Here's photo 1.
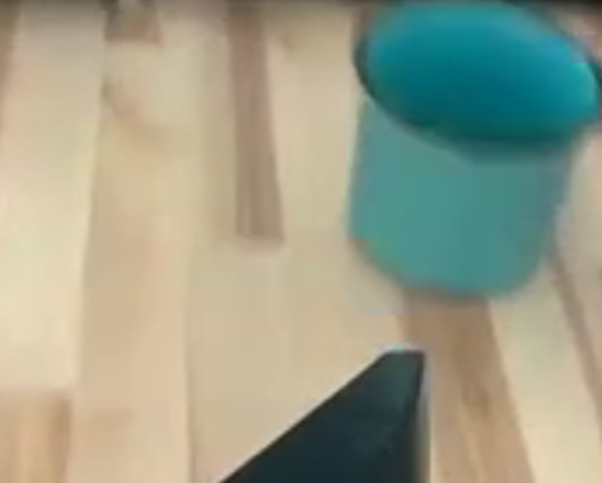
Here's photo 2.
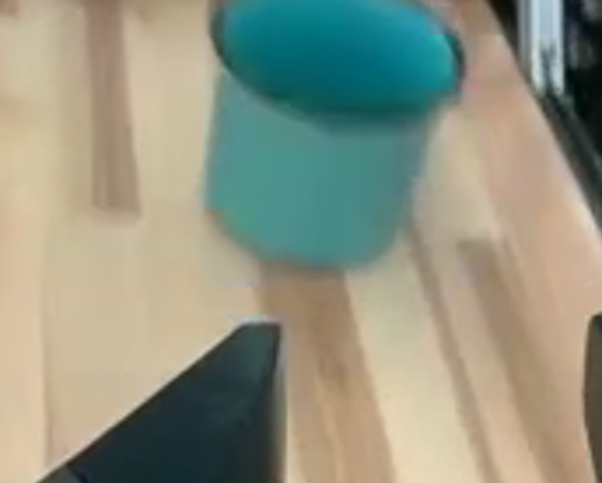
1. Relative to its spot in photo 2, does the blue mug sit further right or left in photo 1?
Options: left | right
right
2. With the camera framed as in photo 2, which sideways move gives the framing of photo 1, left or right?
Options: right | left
left
